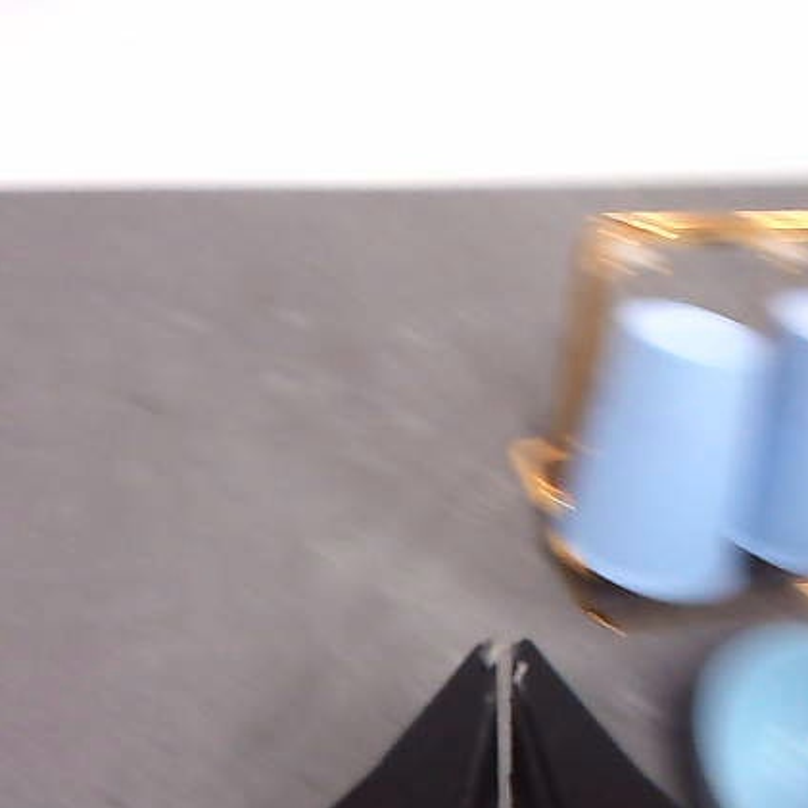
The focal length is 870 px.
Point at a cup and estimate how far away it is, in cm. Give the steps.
Pixel: (670, 423)
Opposite edges: (641, 593), (698, 307)
Apparent size = sqrt((698 - 641)^2 + (593 - 307)^2) = 292 px
Actual size: about 12.8 cm
Depth = focal length * actual size / apparent size = 870 * 12.8 / 292 = 38.1 cm
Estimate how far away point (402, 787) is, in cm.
8.4
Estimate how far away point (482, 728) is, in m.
0.097
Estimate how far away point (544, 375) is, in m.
0.579
